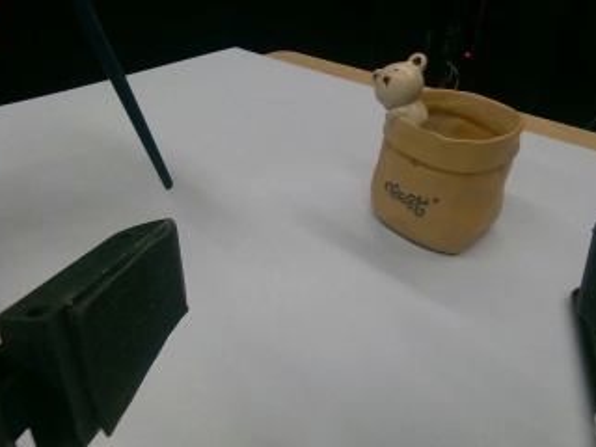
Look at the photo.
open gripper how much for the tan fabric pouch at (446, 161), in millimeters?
73 millimeters
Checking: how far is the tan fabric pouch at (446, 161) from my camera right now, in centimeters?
21.2 centimeters
